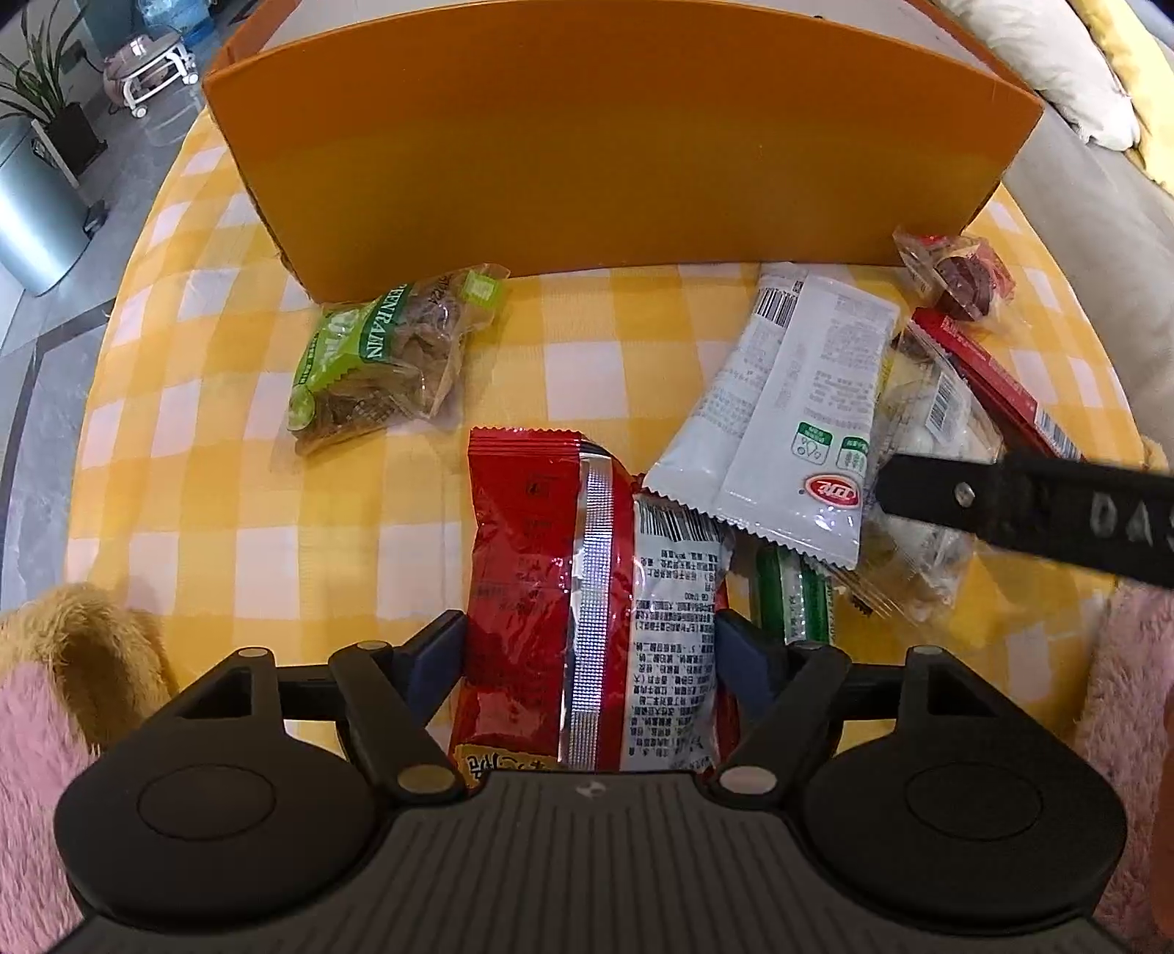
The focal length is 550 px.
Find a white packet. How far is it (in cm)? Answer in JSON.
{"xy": [792, 481], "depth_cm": 15.4}
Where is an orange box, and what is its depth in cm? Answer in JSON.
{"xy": [532, 137], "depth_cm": 14.2}
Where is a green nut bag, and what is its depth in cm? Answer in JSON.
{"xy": [381, 362], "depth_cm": 15.1}
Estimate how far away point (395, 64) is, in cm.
10.7
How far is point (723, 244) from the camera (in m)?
0.20
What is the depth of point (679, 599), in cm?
14.0
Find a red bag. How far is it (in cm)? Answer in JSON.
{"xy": [596, 577], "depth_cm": 13.8}
